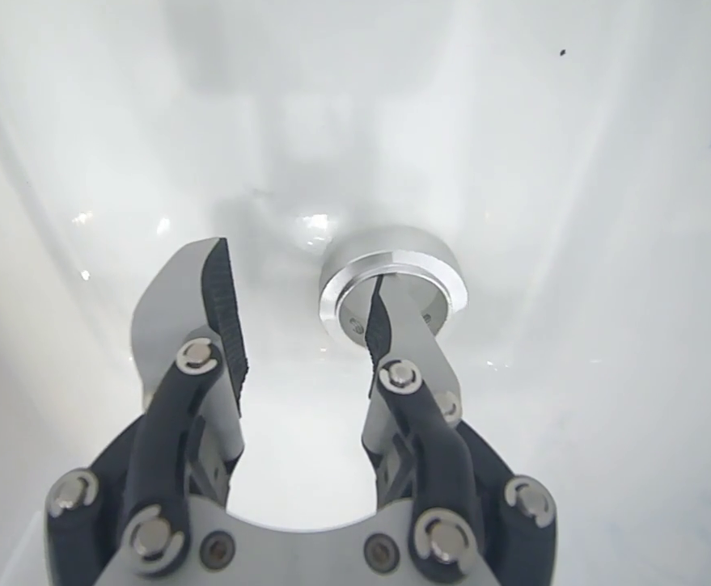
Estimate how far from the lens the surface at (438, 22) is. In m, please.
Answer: 0.092 metres
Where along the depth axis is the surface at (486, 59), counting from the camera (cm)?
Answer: 9.8 centimetres
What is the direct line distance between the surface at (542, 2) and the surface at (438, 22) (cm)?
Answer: 2.4 centimetres
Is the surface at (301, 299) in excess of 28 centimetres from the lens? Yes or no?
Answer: No
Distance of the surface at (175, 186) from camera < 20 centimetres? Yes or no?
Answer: Yes
